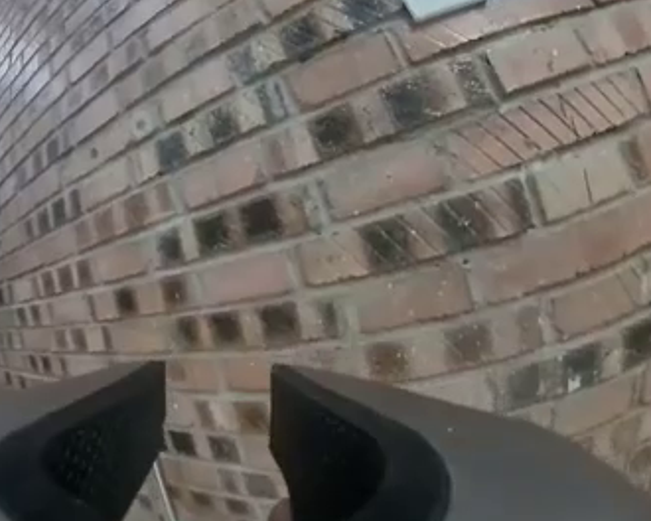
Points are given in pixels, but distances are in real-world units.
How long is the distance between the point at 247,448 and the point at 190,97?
48.1 centimetres

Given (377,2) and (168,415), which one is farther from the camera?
(168,415)

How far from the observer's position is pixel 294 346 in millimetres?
341

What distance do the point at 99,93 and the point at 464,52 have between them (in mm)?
509

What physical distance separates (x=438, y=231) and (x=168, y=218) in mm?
315

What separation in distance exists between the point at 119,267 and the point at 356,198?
349 millimetres

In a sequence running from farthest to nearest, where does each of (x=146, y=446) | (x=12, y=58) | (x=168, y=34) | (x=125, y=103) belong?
(x=12, y=58) → (x=125, y=103) → (x=168, y=34) → (x=146, y=446)

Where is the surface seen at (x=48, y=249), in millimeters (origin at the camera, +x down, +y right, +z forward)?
(-6, -515, 402)

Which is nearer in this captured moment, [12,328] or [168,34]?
[168,34]

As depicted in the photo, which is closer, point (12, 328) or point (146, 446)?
point (146, 446)

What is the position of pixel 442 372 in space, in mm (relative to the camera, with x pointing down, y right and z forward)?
(115, 125, 318)

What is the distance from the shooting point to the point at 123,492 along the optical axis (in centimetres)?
6.2

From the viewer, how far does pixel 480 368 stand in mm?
311

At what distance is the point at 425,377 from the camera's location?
322 millimetres

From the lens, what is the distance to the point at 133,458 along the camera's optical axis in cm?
6.7

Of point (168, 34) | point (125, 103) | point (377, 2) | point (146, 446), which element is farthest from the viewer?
point (125, 103)

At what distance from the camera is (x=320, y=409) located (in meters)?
0.08

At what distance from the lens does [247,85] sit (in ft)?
0.99

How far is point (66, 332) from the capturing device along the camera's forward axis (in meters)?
0.42

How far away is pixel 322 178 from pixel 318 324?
0.513 ft

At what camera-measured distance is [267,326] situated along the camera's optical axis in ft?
1.13

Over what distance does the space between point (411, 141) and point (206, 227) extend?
0.25 metres

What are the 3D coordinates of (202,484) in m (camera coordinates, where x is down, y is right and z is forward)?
(0.374, -0.170, 0.406)
